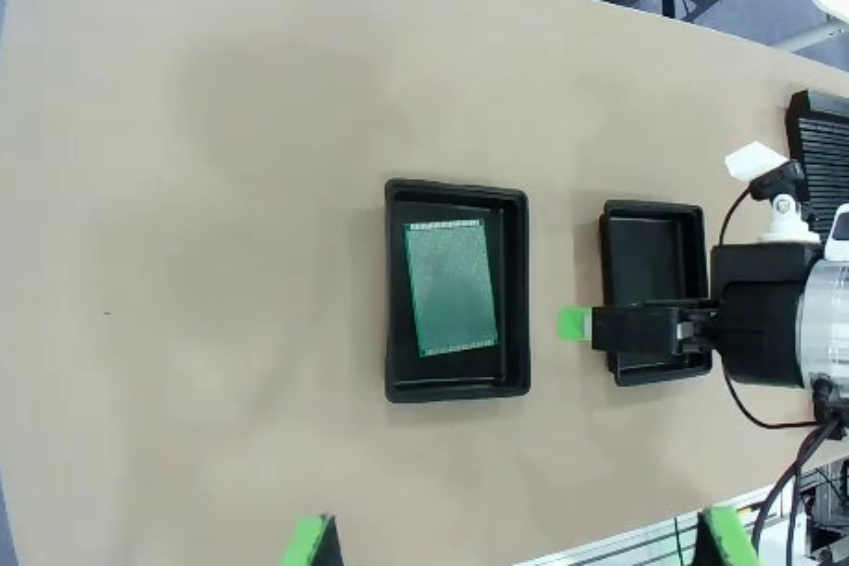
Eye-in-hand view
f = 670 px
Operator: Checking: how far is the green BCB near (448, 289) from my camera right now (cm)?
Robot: Maybe 60.6 cm.
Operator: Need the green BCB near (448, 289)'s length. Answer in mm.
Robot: I make the green BCB near (448, 289) about 117 mm.
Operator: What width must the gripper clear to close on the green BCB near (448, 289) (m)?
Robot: 0.077 m or so.
